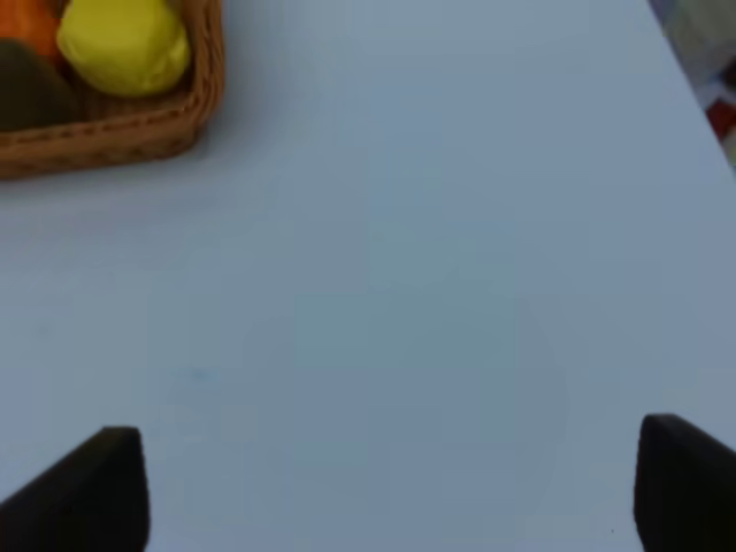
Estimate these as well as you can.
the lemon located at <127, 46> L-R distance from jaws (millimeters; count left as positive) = 148
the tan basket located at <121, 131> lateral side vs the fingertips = left
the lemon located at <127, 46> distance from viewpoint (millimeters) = 424
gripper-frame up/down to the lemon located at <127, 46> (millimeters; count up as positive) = 43
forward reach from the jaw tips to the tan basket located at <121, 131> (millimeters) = 311
